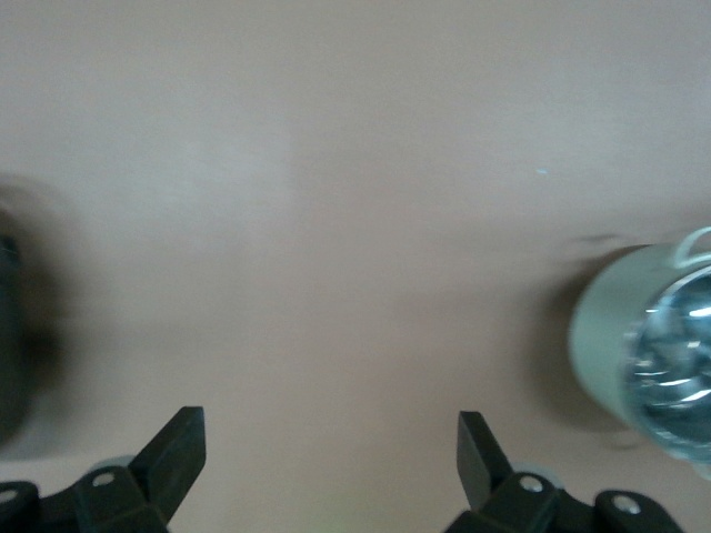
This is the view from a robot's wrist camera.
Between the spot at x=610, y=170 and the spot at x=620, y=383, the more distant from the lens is the spot at x=610, y=170.
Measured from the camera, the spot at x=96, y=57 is 54.8 cm away.
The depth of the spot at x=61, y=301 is 59.9 cm.
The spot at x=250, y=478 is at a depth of 64.2 cm.
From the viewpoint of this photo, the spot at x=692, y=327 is 54.9 cm away.
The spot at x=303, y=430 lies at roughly 62.9 cm from the camera.
